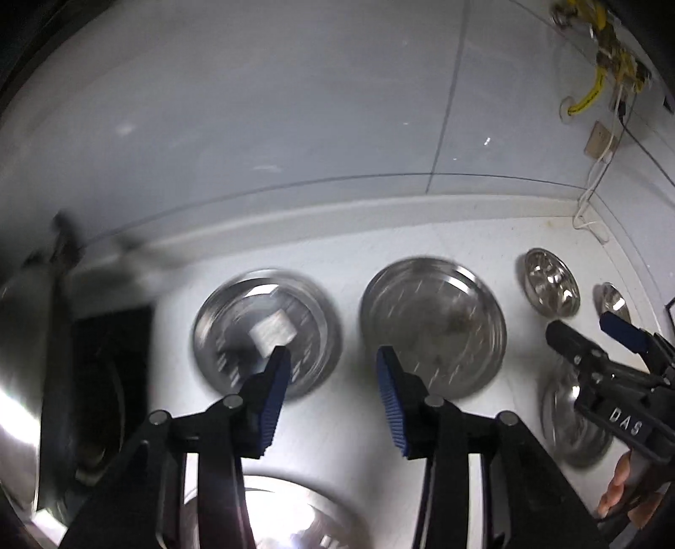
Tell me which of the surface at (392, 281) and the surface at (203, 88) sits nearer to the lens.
The surface at (203, 88)
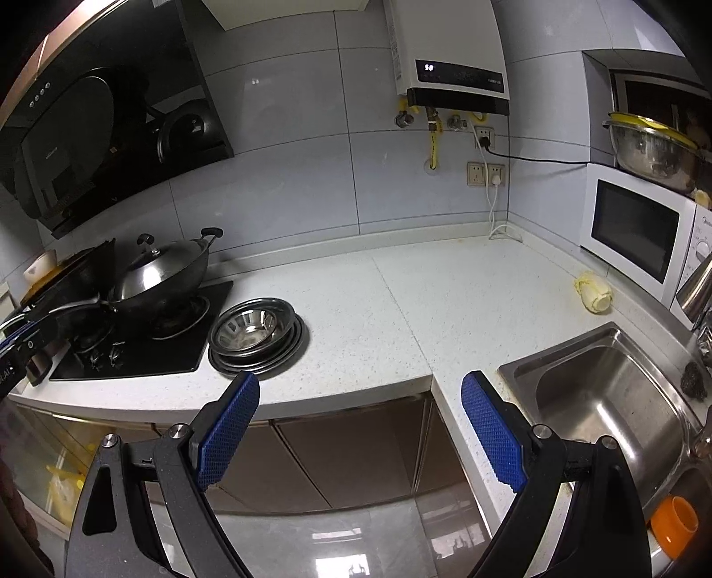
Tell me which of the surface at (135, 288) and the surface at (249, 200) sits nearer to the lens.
The surface at (135, 288)
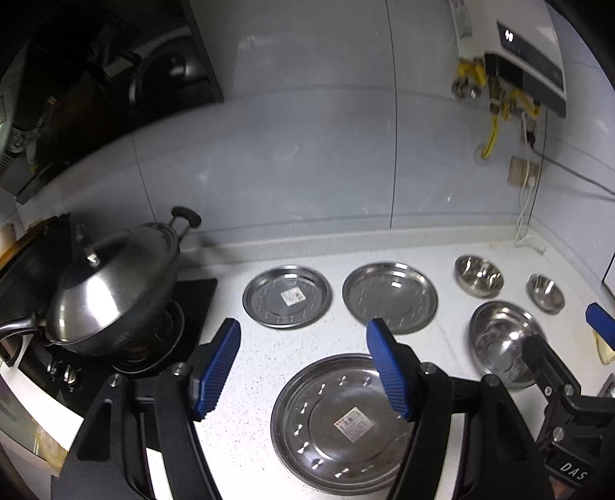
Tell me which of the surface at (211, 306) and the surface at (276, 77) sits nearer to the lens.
The surface at (276, 77)
